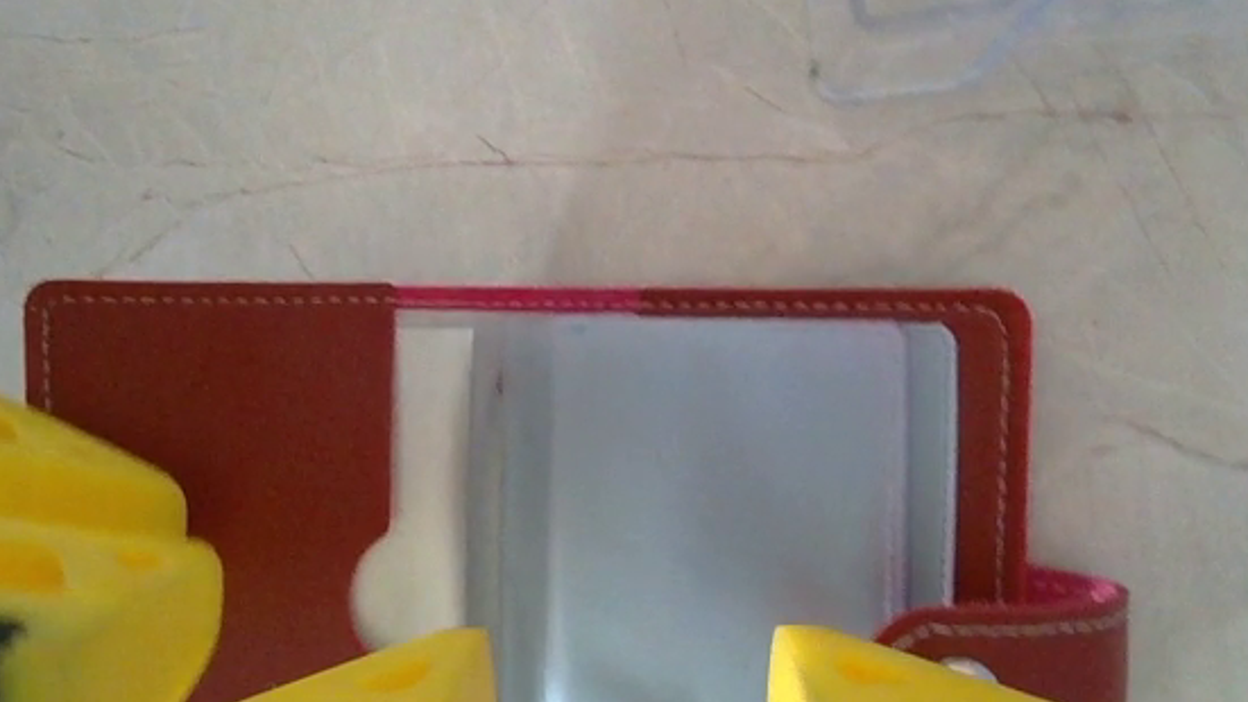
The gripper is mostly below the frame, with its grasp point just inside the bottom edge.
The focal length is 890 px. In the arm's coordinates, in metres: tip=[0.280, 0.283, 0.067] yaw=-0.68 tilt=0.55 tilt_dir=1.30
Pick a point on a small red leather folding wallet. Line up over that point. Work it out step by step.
Small red leather folding wallet: pixel (250, 390)
Spot straight below the gripper: (698, 579)
Error right in the image ≈ -0.070 m
Error up in the image ≈ 0.029 m
Image right, in the arm's axes = (cos(yaw), sin(yaw)) = (cos(-0.68), sin(-0.68)) = (0.778, -0.629)
Image up, in the arm's axes = (-sin(yaw), cos(yaw)) = (0.629, 0.778)
Move = error right · image right + error up · image up = -0.070 · (0.778, -0.629) + 0.029 · (0.629, 0.778) = (-0.036, 0.067) m
Goal = tip + move = (0.280, 0.283) + (-0.036, 0.067) = (0.244, 0.350) m
Length of the move = √((-0.036)² + 0.067²) = 0.076 m
Lined up before the move (within 0.02 m)? 0.076 ≥ 0.02, so no
